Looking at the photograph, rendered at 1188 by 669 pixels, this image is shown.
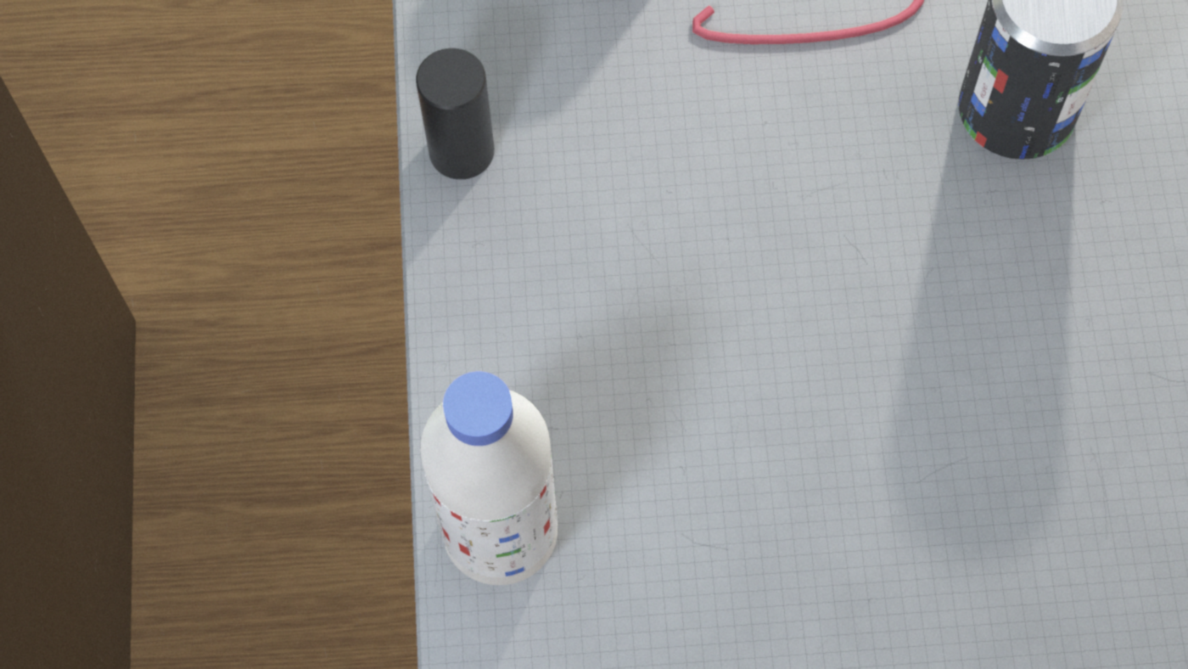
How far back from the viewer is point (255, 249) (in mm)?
2142

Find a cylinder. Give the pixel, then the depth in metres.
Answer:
[456,113], 1.075 metres

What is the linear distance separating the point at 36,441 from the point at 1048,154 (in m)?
0.905

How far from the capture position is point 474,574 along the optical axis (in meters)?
1.048

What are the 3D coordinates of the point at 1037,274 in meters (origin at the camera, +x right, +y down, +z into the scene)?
(0.239, -0.032, 1.120)

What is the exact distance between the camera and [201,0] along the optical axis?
225.7 cm

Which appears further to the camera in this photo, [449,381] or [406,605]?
[406,605]

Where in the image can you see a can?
[1033, 72]

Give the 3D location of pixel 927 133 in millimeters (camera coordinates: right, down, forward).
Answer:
(185, -112, 1154)

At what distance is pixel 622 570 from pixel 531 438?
151 mm

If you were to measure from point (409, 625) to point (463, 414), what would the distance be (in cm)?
112.4

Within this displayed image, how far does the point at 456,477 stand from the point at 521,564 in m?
0.118

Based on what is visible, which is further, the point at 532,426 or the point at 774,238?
the point at 774,238

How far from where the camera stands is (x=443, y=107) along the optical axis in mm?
1071

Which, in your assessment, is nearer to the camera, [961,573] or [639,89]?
[961,573]

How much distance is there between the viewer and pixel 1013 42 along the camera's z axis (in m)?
1.044

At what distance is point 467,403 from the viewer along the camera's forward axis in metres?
0.899

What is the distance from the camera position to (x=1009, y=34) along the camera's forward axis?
104.2 cm

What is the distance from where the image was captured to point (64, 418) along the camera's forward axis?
5.845 ft
